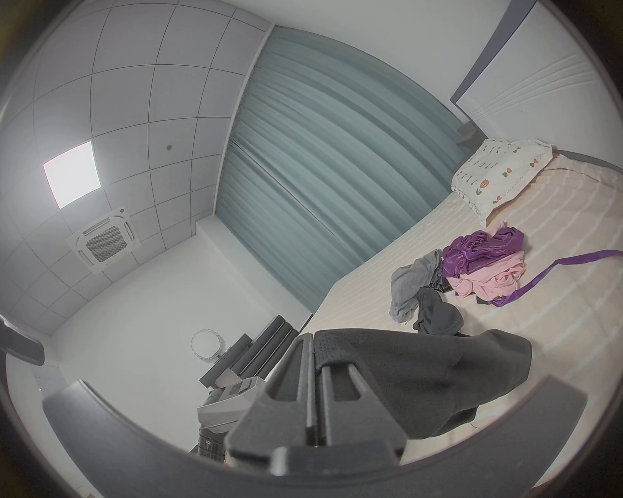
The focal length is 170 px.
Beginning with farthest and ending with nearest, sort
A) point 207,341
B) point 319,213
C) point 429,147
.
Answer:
point 207,341 → point 319,213 → point 429,147

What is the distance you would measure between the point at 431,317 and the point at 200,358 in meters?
3.105

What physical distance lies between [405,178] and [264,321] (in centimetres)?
304.7

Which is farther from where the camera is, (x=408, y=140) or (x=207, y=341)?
(x=207, y=341)

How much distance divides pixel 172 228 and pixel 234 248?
1207mm

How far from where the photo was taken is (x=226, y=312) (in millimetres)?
2691

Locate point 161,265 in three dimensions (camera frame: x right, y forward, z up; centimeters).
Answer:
(-279.3, 249.3, -31.0)

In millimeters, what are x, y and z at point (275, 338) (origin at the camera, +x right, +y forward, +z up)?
(-598, 2570, -1472)

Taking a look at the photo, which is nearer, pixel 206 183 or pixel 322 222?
pixel 322 222

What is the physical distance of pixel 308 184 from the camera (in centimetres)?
186.3

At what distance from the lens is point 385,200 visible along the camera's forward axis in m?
1.535

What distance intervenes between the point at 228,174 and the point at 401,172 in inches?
97.40

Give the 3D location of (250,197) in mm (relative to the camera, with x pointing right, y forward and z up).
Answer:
(-938, 2455, 787)

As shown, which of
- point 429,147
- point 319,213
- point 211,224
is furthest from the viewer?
point 211,224

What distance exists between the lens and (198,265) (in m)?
2.871

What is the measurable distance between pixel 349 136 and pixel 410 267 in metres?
1.387

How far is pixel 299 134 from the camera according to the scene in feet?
5.282

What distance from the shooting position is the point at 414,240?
100.1 cm

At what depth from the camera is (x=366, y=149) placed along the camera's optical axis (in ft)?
4.558

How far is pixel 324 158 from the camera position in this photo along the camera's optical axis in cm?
162.7

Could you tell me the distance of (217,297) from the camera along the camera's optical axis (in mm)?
2750

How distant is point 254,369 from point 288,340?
722mm

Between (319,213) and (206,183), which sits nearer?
(319,213)
